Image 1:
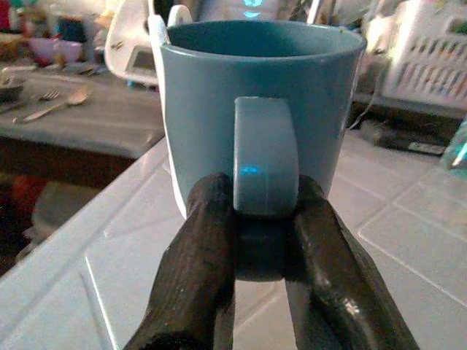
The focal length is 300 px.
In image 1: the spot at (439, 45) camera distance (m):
0.577
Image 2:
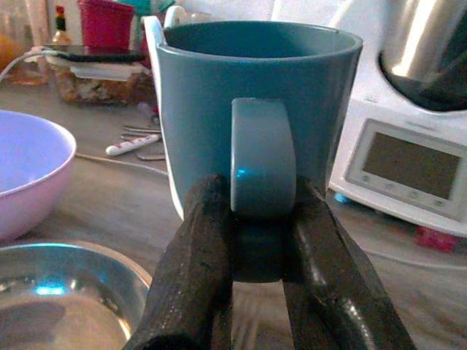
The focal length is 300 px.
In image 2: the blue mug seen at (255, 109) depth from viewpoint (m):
0.081
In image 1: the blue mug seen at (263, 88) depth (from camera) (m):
0.085
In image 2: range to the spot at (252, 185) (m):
0.068
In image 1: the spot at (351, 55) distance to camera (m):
0.095
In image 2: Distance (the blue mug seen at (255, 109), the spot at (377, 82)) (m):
0.328
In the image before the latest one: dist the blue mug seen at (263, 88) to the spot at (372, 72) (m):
0.656
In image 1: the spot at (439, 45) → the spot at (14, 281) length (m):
0.737
